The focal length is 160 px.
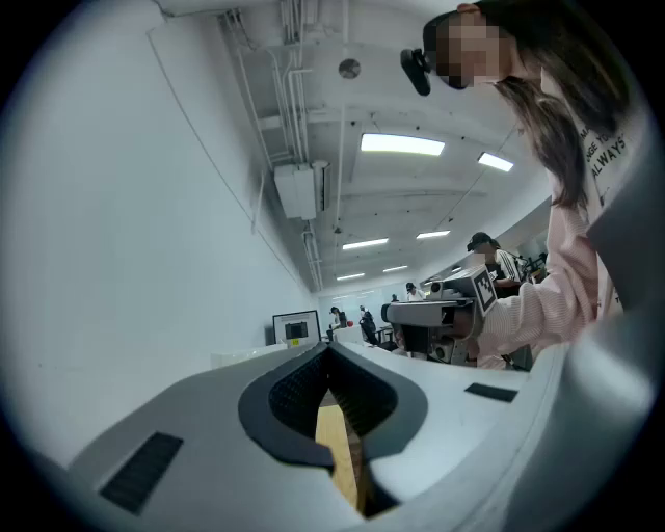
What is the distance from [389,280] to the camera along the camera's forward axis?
6.101 metres

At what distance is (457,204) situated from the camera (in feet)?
12.290

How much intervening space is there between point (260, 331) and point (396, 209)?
4051 mm

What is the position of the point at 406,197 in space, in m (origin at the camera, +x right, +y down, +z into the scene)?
(1.823, -1.641, 3.447)

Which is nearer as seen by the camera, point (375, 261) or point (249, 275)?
point (249, 275)

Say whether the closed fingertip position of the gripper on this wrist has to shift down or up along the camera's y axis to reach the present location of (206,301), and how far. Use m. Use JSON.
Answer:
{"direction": "down", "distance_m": 0.133}

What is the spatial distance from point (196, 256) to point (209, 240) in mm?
147

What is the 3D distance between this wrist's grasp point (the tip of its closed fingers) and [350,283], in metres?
5.934

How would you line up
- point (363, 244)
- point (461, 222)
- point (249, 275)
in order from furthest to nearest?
1. point (461, 222)
2. point (363, 244)
3. point (249, 275)

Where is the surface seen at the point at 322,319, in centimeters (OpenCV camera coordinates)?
(-33.4, 193.7, 537.6)

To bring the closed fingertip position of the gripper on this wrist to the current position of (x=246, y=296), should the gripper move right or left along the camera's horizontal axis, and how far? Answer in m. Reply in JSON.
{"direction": "left", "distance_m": 0.677}

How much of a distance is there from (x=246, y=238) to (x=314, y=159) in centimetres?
170.8

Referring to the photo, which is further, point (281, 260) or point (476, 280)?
point (281, 260)

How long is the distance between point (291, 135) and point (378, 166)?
1.680 m

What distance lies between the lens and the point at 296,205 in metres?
2.235

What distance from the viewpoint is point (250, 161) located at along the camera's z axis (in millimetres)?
1388

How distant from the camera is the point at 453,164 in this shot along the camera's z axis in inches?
97.88

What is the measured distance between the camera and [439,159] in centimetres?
238.7

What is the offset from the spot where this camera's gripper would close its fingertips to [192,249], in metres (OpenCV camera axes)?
(-0.669, -0.125, 0.489)

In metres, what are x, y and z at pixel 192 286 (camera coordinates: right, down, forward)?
(-0.638, 0.098, 0.577)

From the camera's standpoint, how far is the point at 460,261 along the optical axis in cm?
474.0

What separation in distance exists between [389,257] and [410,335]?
245.26 inches

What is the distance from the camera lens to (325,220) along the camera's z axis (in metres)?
3.755

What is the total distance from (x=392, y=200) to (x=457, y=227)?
324.4 cm

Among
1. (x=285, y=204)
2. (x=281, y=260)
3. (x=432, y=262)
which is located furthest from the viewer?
(x=432, y=262)

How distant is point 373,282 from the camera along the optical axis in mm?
6035
